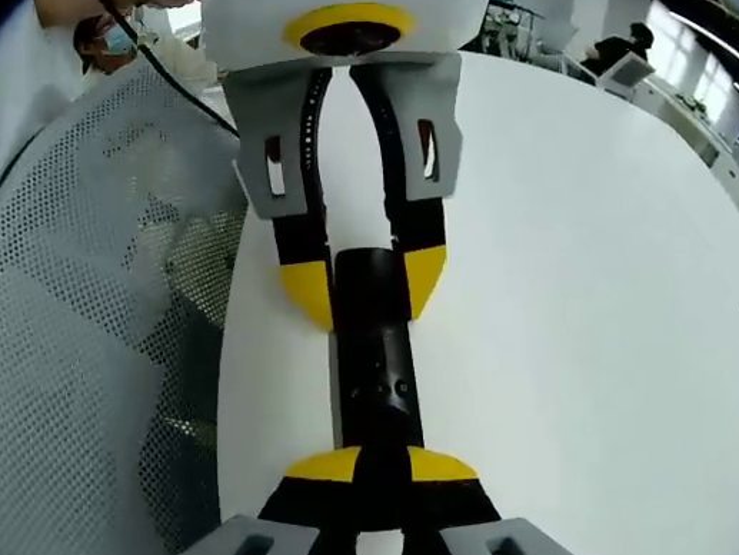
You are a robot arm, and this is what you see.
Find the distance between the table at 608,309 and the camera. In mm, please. 171
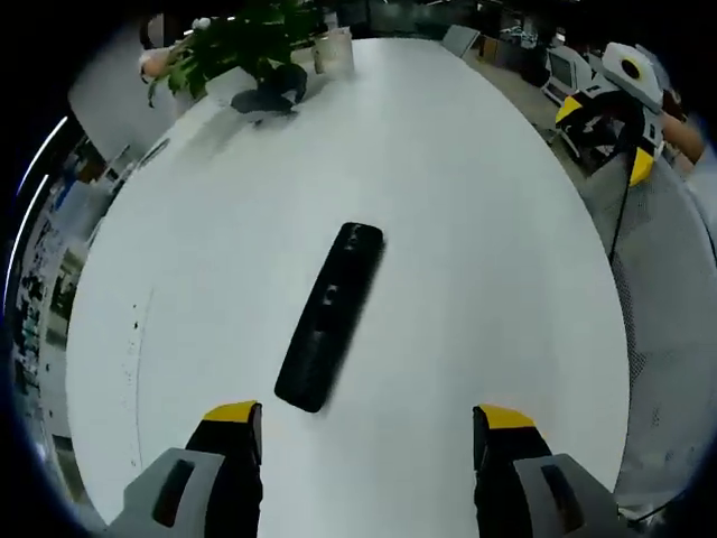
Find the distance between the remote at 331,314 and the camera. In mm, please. 169
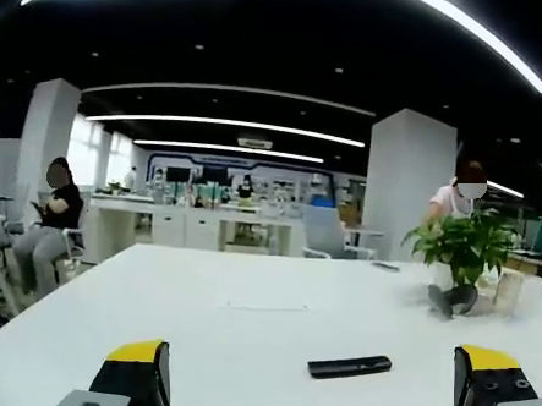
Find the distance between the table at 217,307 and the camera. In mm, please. 577
